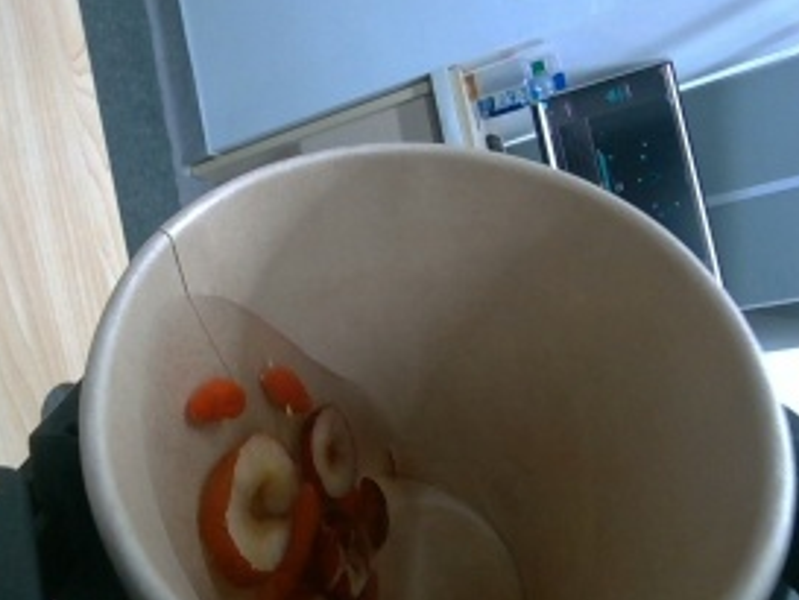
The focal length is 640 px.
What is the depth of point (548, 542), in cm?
11.6
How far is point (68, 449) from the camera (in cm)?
7.4
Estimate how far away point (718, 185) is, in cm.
186.3
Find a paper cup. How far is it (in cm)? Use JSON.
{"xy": [440, 408], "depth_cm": 13.4}
